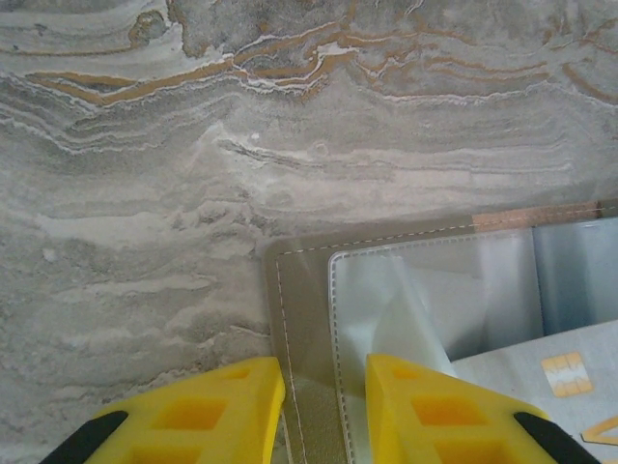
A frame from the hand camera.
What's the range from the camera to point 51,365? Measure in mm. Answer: It's 81 mm away.
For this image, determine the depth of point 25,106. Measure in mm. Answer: That's 82 mm.
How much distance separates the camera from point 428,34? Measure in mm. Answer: It's about 108 mm away.
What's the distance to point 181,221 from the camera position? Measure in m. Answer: Maybe 0.089 m.
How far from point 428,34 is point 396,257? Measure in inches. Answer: Just about 2.6 in.
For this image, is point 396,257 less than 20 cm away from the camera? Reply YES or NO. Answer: YES
